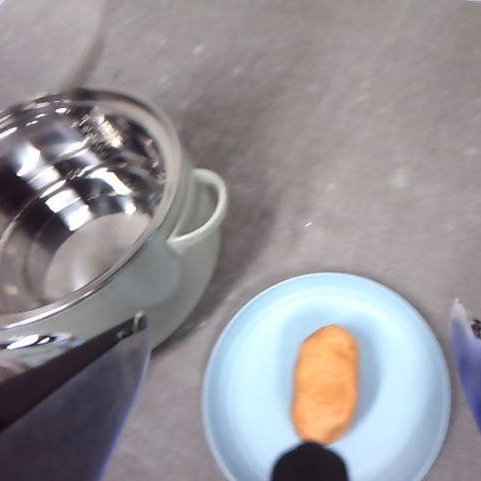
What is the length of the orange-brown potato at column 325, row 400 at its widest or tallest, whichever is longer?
In the real world, the longest dimension of the orange-brown potato at column 325, row 400 is about 8.8cm.
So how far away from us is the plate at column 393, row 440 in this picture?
Seen from the camera, the plate at column 393, row 440 lies at a depth of 36.1cm.
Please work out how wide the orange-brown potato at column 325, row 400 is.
For the orange-brown potato at column 325, row 400, the width is 4.7cm.
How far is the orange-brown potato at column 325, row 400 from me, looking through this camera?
The orange-brown potato at column 325, row 400 lies at roughly 33.1cm from the camera.
